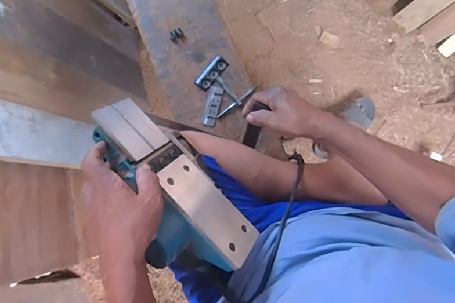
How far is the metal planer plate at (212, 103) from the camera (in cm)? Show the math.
Endpoints: (217, 85), (207, 126)
Physical size ≈ 8.7 cm
Size in the image = √((217 - 207)² + (126 - 85)²) = 42 px
Focal length ≈ 320 px
Depth = focal length · physical size / size in the image = 320 · 8.7 / 42 = 66.3 cm
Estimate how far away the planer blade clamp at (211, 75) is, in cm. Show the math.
Endpoints: (224, 58), (198, 87)
Physical size ≈ 8.1 cm
Size in the image = √((224 - 198)² + (87 - 58)²) = 39 px
Depth = focal length · physical size / size in the image = 320 · 8.1 / 39 = 66.5 cm
